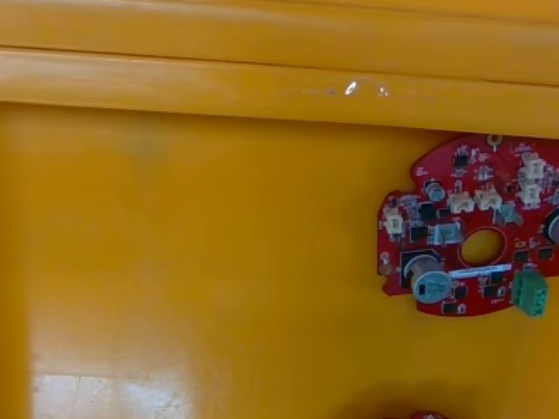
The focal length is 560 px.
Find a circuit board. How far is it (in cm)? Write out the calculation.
Location: (462, 187)
Endpoints: (378, 218), (545, 231)
Size in pixels = sqrt((545 - 378)^2 + (231 - 218)^2) = 168 px
Actual size: about 7.2 cm
Distance from the camera = focal length * actual size / size in pixels = 560 * 7.2 / 168 = 24.0 cm
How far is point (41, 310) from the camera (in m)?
0.26
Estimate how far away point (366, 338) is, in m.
0.26
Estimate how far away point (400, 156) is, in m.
0.23
